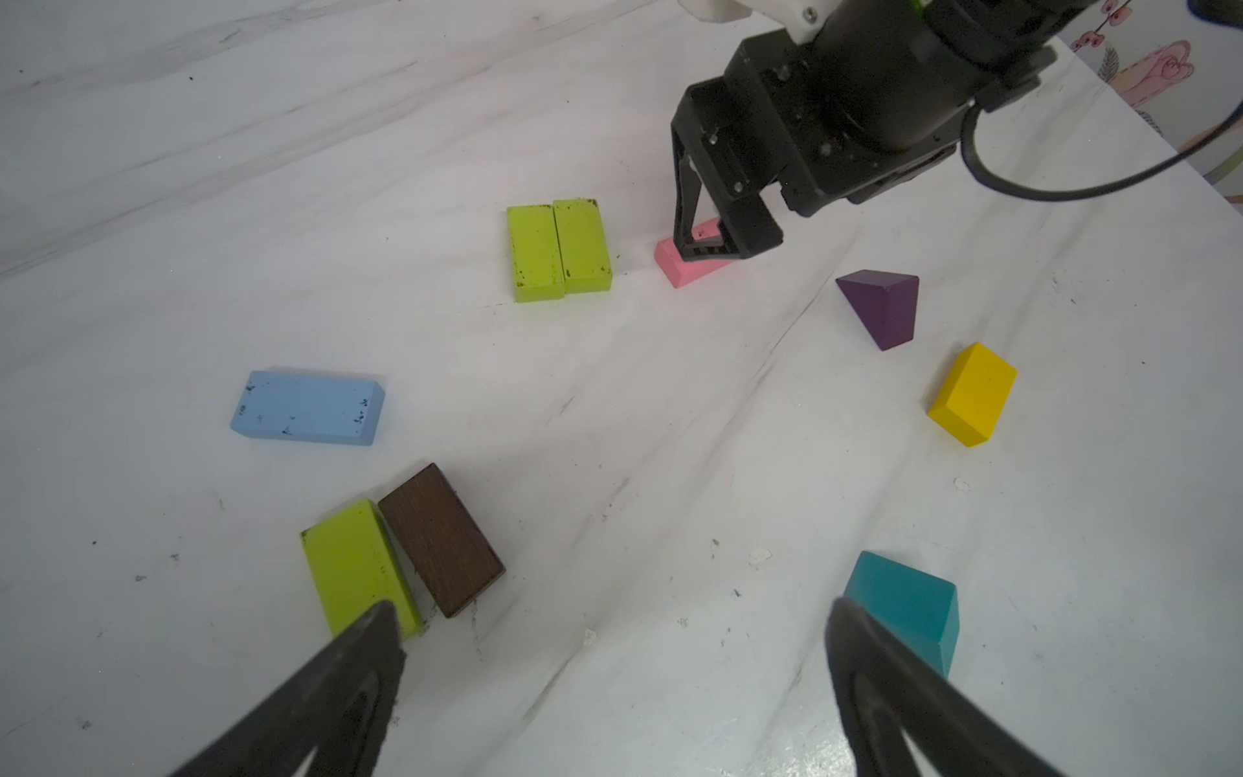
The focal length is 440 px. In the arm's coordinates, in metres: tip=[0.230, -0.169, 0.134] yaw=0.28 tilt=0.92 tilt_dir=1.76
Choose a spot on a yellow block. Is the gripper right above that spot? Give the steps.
Yellow block: at (977, 386)
Where the gripper would land: (579, 614)
Offset right in the picture ≈ 0.246 m
Offset up in the picture ≈ 0.117 m
Picture right, in the arm's axes = (cos(yaw), sin(yaw)) = (cos(0.28), sin(0.28)) = (0.961, 0.276)
Picture up, in the arm's axes = (-sin(yaw), cos(yaw)) = (-0.276, 0.961)
Move = offset right * picture right + offset up * picture up = 0.246 * (0.961, 0.276) + 0.117 * (-0.276, 0.961) = (0.204, 0.180) m
New position = tip + move = (0.230, -0.169) + (0.204, 0.180) = (0.434, 0.011) m
Length of the move = sqrt(0.204^2 + 0.180^2) = 0.272 m
Lined up (within 0.02 m)? 0.272 >= 0.02, so no
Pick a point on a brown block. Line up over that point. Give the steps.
Brown block: at (455, 559)
Where the gripper would land: (579, 614)
Offset right in the picture ≈ -0.057 m
Offset up in the picture ≈ 0.022 m
Picture right, in the arm's axes = (cos(yaw), sin(yaw)) = (cos(0.28), sin(0.28)) = (0.961, 0.276)
Picture up, in the arm's axes = (-sin(yaw), cos(yaw)) = (-0.276, 0.961)
Move = offset right * picture right + offset up * picture up = -0.057 * (0.961, 0.276) + 0.022 * (-0.276, 0.961) = (-0.061, 0.005) m
New position = tip + move = (0.230, -0.169) + (-0.061, 0.005) = (0.169, -0.164) m
Length of the move = sqrt((-0.061)^2 + 0.005^2) = 0.061 m
Lined up already (within 0.02 m)? 0.061 >= 0.02, so no
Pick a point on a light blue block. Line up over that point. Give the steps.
Light blue block: at (316, 408)
Where the gripper would land: (579, 614)
Offset right in the picture ≈ -0.133 m
Offset up in the picture ≈ 0.087 m
Picture right, in the arm's axes = (cos(yaw), sin(yaw)) = (cos(0.28), sin(0.28)) = (0.961, 0.276)
Picture up, in the arm's axes = (-sin(yaw), cos(yaw)) = (-0.276, 0.961)
Move = offset right * picture right + offset up * picture up = -0.133 * (0.961, 0.276) + 0.087 * (-0.276, 0.961) = (-0.152, 0.047) m
New position = tip + move = (0.230, -0.169) + (-0.152, 0.047) = (0.078, -0.122) m
Length of the move = sqrt((-0.152)^2 + 0.047^2) = 0.159 m
Lined up already (within 0.02 m)? 0.159 >= 0.02, so no
